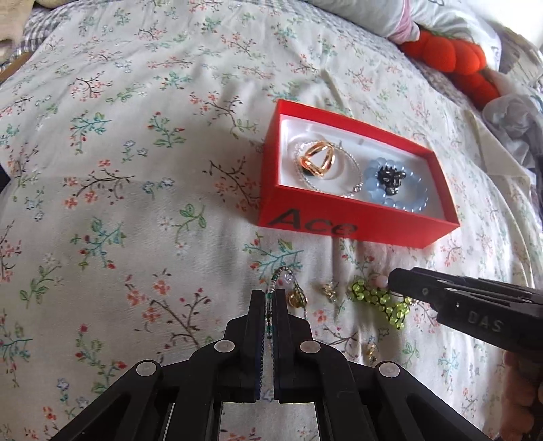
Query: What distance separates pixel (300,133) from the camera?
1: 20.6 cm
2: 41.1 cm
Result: 1: 20.6 cm
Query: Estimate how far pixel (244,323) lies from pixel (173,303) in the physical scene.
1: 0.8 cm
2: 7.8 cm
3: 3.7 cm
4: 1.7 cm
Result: 2: 7.8 cm
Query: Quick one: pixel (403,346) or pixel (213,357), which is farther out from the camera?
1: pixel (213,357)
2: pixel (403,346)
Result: 2: pixel (403,346)
